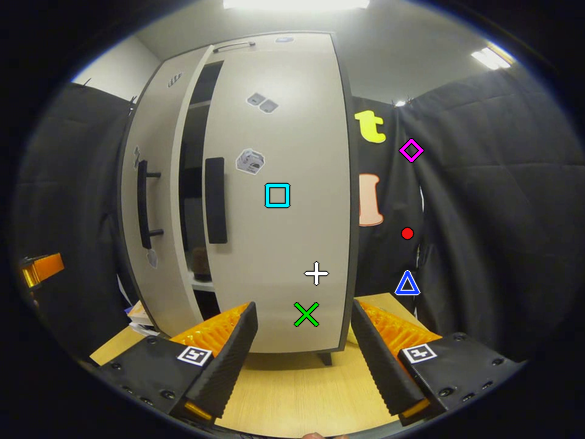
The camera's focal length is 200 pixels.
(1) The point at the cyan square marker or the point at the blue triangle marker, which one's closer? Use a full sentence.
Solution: Between the point at the blue triangle marker and the point at the cyan square marker, the one more in the foreground is the point at the cyan square marker.
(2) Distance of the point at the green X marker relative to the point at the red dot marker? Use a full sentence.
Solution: The estimated distance from the point at the green X marker to the point at the red dot marker is 905 mm.
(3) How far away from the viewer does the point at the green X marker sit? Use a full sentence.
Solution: The distance between the lens and the point at the green X marker is 324 mm.
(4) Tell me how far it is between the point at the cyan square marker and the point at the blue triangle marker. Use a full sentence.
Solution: The 3D distance between the point at the cyan square marker and the point at the blue triangle marker comes to 1082 mm.
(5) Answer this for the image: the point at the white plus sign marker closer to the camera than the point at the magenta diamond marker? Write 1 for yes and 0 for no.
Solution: 1
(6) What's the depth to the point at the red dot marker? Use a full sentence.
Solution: The point at the red dot marker is at a depth of 962 mm.
